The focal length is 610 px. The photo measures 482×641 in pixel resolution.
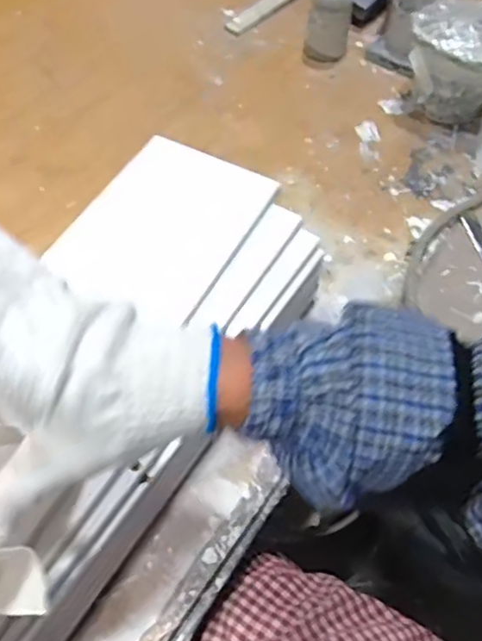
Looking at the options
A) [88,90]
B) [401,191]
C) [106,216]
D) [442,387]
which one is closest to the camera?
[442,387]

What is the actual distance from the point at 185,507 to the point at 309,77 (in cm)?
64.6

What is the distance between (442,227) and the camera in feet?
2.377

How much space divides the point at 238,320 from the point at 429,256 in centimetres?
27.8

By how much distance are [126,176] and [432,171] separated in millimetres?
402

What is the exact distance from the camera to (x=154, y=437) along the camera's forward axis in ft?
0.973

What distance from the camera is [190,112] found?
2.762 feet

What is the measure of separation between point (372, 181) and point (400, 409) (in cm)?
52.0

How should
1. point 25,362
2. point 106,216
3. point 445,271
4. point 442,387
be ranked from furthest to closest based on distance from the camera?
1. point 445,271
2. point 106,216
3. point 442,387
4. point 25,362

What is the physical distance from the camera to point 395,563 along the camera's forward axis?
1167 millimetres

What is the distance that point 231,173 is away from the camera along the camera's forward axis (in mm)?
598

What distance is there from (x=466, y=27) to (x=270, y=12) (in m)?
0.318

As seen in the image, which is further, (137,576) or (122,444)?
(137,576)

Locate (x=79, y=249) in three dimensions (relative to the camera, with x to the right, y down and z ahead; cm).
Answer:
(-14.3, -6.3, 54.0)

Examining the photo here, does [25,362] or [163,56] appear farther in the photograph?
[163,56]

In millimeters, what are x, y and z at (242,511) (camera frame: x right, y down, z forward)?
(1, 166, 541)

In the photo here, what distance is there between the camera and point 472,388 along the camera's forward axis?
0.328 m

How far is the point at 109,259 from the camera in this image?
1.782ft

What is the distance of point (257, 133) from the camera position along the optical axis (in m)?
0.825

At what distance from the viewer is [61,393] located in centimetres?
27.9

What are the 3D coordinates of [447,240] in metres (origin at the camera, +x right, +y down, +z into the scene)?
(0.239, -0.093, 0.718)

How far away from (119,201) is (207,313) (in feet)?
0.449
